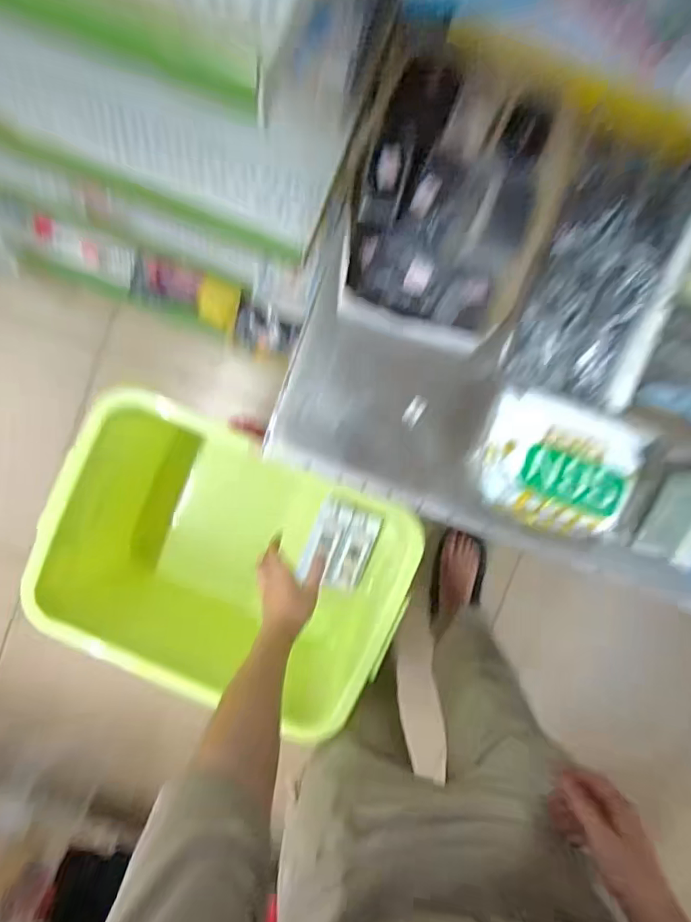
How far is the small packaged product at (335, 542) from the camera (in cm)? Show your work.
Opposite edges: (355, 505), (324, 586)
Physical size ≈ 16.0 cm
Size in the image = √((355 − 324)² + (586 − 505)²) = 87 px
Focal length ≈ 510 px
Distance = focal length × physical size / size in the image = 510 × 16.0 / 87 = 93.8 cm
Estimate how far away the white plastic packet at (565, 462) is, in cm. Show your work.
Opposite edges: (485, 429), (651, 489)
Physical size ≈ 18.3 cm
Size in the image = √((651 − 485)² + (489 − 429)²) = 177 px
Distance = focal length × physical size / size in the image = 510 × 18.3 / 177 = 52.7 cm
